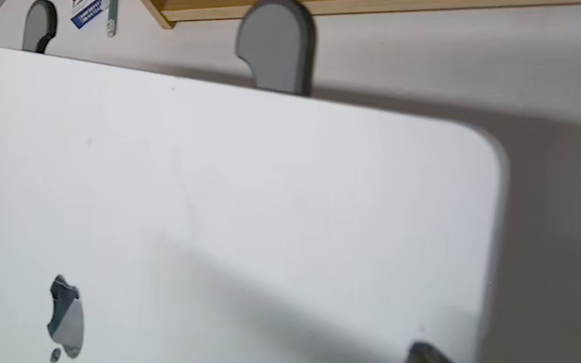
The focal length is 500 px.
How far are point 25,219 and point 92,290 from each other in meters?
0.065

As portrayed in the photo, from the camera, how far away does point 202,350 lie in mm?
165

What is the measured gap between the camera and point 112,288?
0.192m

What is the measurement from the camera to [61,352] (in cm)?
21.4

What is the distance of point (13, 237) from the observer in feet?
0.793

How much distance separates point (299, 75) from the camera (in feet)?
0.526

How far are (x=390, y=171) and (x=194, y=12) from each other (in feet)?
0.947

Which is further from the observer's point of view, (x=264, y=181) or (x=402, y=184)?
(x=264, y=181)

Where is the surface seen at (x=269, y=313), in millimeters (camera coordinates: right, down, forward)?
(-8, 33, 151)

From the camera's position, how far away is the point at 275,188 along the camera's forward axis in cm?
14.8

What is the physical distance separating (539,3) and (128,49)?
29.3cm

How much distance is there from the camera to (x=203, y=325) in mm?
165

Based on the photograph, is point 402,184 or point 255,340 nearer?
point 402,184

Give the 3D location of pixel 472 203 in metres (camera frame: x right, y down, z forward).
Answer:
(0.035, 0.003, 0.121)

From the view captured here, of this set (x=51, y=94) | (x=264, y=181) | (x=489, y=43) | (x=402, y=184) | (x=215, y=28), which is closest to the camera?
(x=402, y=184)

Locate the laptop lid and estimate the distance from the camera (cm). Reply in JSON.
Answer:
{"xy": [236, 194], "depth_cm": 15.6}

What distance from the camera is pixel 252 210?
0.502 ft

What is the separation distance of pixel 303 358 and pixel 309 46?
0.267ft
